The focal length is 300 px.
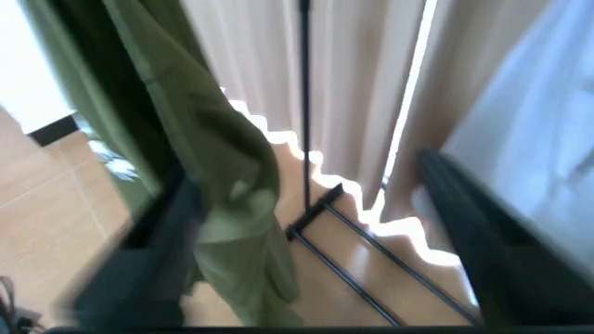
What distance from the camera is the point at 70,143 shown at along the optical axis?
1.491m

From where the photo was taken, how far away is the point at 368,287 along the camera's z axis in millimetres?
993

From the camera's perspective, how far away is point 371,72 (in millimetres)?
777

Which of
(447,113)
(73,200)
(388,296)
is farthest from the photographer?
(73,200)

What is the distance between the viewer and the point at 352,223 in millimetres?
1141

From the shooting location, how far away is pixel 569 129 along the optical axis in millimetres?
396

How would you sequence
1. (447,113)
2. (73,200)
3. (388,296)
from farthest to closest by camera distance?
(73,200) > (388,296) > (447,113)

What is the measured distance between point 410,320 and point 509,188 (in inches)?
22.56

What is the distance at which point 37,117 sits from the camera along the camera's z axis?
1454mm

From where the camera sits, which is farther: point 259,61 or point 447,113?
point 259,61

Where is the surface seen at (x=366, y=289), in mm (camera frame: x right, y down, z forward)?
(231, 389, 989)

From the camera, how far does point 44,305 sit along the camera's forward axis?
100.8 centimetres

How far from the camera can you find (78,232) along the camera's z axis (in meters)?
1.171

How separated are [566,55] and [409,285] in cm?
79.8

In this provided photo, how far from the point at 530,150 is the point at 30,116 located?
1.921 meters

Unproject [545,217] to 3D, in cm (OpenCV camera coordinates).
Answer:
(38.4, 7.2, 46.0)

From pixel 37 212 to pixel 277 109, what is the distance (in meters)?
1.093

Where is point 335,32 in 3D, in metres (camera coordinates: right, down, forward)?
(0.102, -0.352, 0.769)

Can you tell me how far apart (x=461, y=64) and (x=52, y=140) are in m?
1.836

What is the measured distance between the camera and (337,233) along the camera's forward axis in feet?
3.697

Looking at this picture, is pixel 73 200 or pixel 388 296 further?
pixel 73 200

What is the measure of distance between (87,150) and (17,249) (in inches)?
19.84
